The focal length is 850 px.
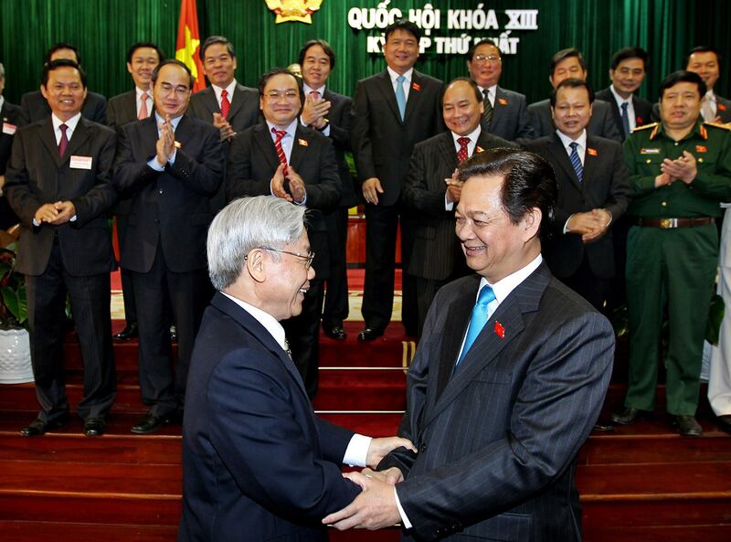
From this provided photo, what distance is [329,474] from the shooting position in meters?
1.91

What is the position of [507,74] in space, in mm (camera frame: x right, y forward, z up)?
(1655, 9922, 2288)

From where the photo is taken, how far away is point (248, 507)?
188 cm

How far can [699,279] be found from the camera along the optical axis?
14.1 feet

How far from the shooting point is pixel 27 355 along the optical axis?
4.86 m

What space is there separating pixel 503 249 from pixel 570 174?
8.19ft

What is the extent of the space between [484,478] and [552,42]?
346 inches

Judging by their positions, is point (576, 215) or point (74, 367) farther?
point (74, 367)

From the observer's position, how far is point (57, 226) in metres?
4.25

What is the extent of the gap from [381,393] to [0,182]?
257 centimetres

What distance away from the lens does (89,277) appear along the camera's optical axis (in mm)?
4270

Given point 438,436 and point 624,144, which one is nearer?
point 438,436

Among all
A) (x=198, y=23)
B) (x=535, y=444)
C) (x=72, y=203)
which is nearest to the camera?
(x=535, y=444)

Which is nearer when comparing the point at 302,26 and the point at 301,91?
the point at 301,91

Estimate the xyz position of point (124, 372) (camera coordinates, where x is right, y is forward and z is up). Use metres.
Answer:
(-1.40, 4.95, -0.59)

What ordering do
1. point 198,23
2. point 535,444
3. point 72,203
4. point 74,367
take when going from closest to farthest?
point 535,444 → point 72,203 → point 74,367 → point 198,23

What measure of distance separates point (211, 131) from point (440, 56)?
19.6 feet

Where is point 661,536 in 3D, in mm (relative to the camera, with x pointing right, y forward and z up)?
(1310, 3773, -1174)

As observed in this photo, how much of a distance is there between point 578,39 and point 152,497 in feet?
25.9

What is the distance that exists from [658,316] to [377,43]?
6371mm

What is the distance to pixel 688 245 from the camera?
169 inches

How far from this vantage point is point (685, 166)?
4.14m

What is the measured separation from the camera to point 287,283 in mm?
2004
